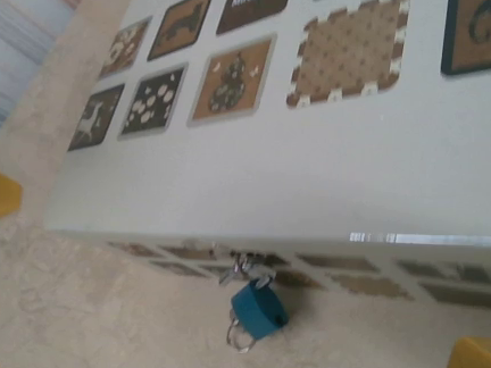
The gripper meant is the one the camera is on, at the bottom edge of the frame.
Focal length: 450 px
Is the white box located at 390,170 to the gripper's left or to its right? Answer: Right, that's it.
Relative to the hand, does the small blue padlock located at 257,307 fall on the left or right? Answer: Looks like right.
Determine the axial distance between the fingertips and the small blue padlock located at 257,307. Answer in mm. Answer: Estimated 87 millimeters.
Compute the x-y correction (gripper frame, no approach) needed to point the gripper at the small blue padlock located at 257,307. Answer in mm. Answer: Shift 16 millimeters right and 61 millimeters down.
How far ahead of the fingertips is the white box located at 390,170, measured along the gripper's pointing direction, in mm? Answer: Estimated 41 millimeters.
